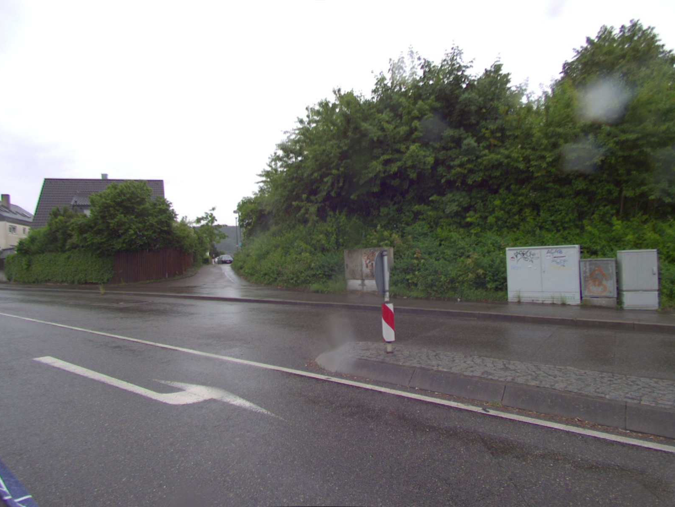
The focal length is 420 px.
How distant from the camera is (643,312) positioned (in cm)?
1057

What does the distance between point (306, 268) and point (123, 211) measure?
11.7m

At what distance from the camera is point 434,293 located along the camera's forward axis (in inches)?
530

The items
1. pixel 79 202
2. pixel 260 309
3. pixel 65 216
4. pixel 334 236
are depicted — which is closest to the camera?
pixel 260 309

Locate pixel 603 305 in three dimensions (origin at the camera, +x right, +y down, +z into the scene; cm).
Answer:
(681, 128, 1103)

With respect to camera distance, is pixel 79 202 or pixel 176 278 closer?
pixel 176 278

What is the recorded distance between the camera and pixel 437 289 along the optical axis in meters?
13.5

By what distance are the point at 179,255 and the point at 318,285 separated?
1219 cm

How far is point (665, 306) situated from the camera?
10726mm

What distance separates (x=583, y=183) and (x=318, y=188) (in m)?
10.6

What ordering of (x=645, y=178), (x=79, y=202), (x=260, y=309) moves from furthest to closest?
(x=79, y=202) > (x=645, y=178) > (x=260, y=309)

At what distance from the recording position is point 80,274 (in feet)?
75.2

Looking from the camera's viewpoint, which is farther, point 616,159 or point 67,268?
point 67,268

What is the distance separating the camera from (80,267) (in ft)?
75.1

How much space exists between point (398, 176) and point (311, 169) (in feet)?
12.2

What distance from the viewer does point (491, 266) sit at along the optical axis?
508 inches

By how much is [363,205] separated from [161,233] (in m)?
11.6

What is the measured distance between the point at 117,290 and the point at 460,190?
16.2 meters

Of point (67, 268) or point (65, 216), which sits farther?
point (65, 216)

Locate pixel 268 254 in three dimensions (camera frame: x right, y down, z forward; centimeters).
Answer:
(-362, 3, 2208)

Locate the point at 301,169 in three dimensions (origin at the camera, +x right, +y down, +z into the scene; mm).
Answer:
(-1774, -3968, 20357)

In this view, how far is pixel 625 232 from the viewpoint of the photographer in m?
13.3

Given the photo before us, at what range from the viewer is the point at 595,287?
36.5 feet
